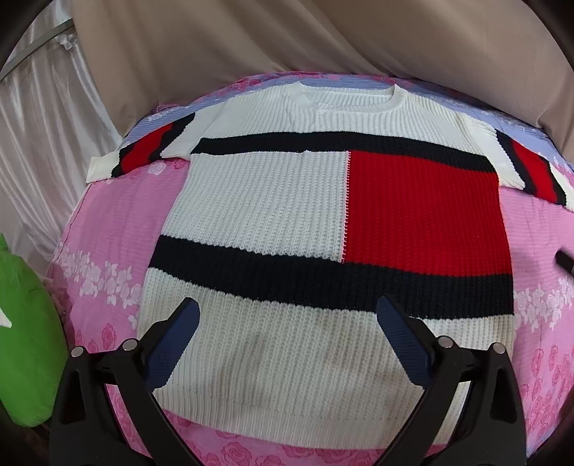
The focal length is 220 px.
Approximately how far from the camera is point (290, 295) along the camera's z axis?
0.643 feet

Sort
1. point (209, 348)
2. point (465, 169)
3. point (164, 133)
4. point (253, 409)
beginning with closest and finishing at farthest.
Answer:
point (253, 409)
point (209, 348)
point (465, 169)
point (164, 133)

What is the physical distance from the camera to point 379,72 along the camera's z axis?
416mm

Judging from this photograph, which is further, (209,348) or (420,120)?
(420,120)

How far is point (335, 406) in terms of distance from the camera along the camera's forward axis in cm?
14.1

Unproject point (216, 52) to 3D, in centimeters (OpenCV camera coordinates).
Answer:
(-17.7, -46.1, 39.6)

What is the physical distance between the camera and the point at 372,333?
0.17 m

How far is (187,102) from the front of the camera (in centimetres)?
52.5

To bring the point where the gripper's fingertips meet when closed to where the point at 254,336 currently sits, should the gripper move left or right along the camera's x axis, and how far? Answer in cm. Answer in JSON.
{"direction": "left", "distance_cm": 2.9}

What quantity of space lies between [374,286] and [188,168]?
31.8 cm

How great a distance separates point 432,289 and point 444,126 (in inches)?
12.56

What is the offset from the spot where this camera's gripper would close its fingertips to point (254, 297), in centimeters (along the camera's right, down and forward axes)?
(-3.0, 2.4, 6.8)

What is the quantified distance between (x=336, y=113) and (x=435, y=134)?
0.17 metres

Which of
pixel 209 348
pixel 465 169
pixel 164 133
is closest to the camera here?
pixel 209 348

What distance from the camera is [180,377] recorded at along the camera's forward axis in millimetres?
166

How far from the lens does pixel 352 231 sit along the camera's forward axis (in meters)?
0.22

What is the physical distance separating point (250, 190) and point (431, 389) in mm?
254

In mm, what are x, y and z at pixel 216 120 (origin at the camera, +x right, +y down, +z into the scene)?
(-126, -205, 348)

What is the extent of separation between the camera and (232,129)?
1.075 feet

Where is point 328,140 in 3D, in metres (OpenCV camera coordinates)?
(0.058, -0.131, 0.285)

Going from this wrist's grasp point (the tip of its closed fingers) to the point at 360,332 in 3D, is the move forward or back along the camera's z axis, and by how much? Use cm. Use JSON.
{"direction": "forward", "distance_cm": 4.2}

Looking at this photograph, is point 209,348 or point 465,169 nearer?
point 209,348

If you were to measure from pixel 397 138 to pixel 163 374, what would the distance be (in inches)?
14.19

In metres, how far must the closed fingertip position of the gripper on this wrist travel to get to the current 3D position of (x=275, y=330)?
0.07

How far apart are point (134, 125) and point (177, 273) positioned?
0.55m

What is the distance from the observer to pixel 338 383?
0.15 metres

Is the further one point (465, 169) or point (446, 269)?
point (465, 169)
